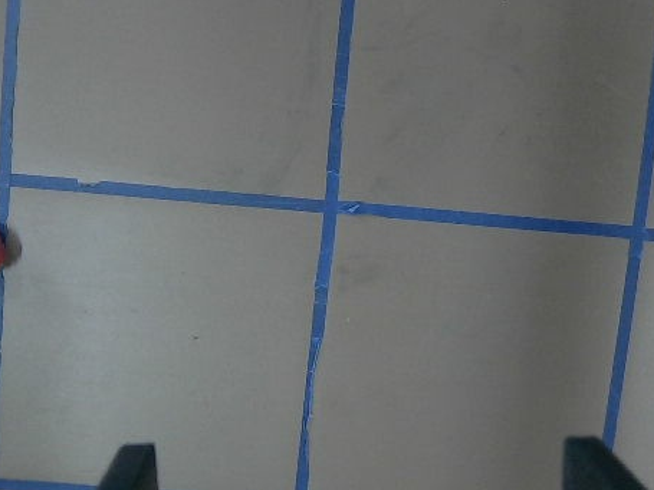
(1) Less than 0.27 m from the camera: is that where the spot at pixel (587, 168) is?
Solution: no
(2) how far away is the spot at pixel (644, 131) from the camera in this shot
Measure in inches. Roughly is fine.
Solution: 20 in
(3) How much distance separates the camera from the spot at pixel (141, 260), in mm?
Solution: 497 mm
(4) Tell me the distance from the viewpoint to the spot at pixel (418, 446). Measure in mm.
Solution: 529 mm
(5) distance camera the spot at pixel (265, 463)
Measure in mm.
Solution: 523 mm
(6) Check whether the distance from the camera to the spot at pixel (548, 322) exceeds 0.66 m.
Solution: no
